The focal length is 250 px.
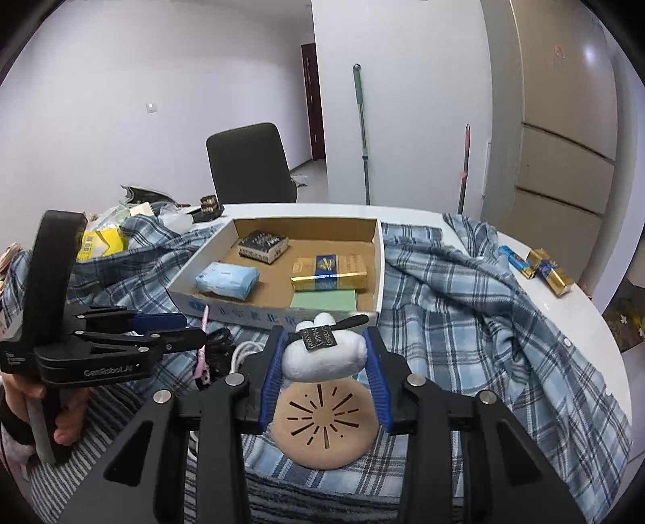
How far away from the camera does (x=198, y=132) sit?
1797 millimetres

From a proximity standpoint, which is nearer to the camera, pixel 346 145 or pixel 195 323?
pixel 195 323

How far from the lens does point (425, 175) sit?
123.6cm

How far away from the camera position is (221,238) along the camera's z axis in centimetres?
36.5

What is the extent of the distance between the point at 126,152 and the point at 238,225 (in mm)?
1658

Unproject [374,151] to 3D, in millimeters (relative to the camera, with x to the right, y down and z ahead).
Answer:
(300, -664, 1266)

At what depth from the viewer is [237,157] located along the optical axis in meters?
1.026

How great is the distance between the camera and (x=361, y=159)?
4.334 ft

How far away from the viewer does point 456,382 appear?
7.14 inches

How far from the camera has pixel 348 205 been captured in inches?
20.16

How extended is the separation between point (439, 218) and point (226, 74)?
8.697 feet

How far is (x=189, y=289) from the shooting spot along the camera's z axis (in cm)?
29.3

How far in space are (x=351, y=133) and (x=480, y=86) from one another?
800mm

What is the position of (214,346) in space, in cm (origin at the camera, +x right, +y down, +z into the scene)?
(-9.9, 7.2, 20.8)

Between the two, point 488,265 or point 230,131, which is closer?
point 488,265

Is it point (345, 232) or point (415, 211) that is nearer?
point (345, 232)

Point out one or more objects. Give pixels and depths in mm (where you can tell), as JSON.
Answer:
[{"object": "shallow cardboard box", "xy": [381, 258], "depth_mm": 273}, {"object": "striped cloth", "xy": [322, 488]}, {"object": "gold-and-blue carton", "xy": [328, 272], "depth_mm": 280}, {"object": "dark chair", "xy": [249, 165], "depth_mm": 1065}, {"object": "blue tissue pack", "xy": [227, 280], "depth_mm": 283}, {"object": "white plush toy", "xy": [324, 355], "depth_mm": 104}]

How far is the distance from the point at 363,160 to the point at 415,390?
1434 millimetres
